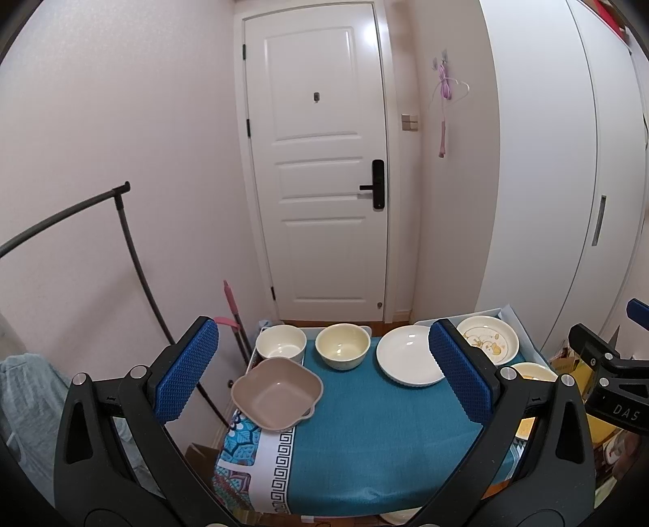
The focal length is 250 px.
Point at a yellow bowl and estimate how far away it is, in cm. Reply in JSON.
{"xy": [343, 345], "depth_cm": 54.8}
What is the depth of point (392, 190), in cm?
122.3
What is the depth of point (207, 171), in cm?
91.4
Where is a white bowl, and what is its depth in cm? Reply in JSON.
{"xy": [281, 343], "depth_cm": 55.6}
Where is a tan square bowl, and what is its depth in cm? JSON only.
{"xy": [276, 393], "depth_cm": 44.9}
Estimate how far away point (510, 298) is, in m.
0.637
